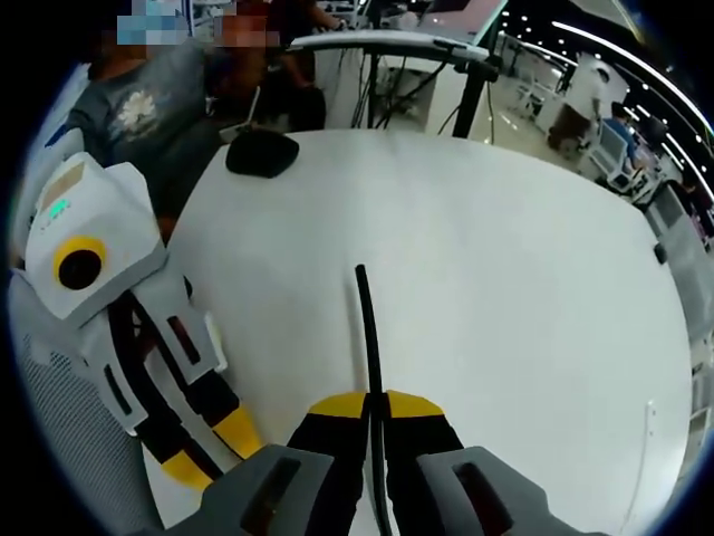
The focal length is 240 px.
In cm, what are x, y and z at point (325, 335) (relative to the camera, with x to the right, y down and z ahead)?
(-2.8, 3.8, 15.1)

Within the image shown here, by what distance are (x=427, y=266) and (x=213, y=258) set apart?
181 millimetres

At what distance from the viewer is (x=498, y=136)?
190.2cm

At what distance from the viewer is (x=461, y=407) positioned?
5.15 inches

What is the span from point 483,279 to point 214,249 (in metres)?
0.233

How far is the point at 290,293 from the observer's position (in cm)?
16.3

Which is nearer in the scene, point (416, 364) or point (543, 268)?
point (416, 364)

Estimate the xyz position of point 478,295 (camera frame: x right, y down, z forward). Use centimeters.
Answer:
(8.7, 1.4, 17.1)

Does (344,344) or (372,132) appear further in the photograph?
(372,132)

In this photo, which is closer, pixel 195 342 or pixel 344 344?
pixel 195 342

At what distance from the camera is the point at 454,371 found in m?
0.143

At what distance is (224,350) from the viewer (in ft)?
0.454

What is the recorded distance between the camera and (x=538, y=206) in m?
0.239

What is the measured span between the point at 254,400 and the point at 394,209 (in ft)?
0.625

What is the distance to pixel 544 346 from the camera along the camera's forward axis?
0.497ft

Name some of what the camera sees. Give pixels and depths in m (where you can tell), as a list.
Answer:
- thin black cable (369, 325)
- white table (502, 280): 0.180 m

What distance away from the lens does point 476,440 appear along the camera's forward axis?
0.118 metres

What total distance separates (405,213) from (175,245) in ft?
0.752
